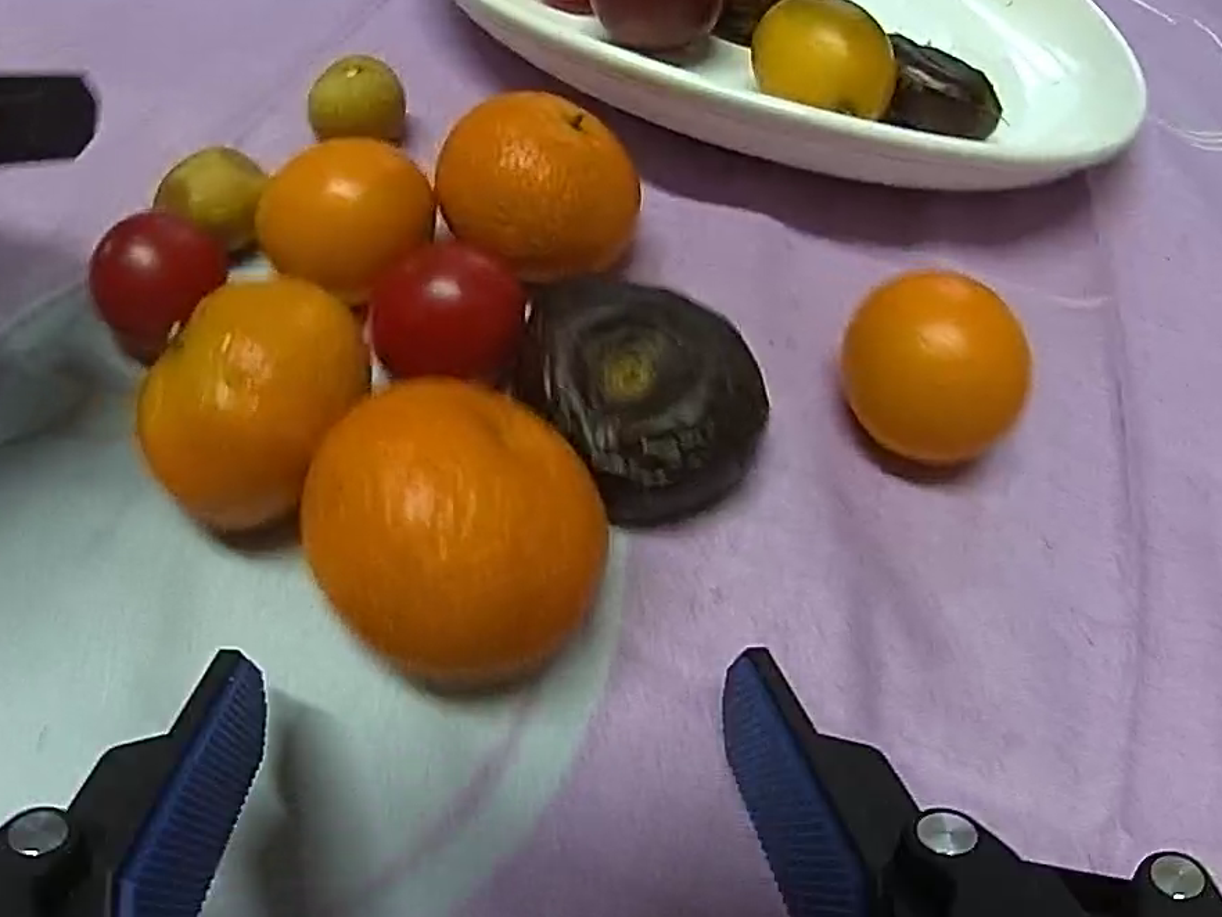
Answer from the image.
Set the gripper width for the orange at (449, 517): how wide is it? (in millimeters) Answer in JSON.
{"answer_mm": 45}

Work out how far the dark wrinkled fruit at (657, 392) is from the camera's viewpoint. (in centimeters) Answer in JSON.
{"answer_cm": 14.3}

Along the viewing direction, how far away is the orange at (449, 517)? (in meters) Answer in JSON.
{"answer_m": 0.111}

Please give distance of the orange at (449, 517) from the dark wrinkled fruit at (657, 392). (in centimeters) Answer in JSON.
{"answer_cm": 4.9}

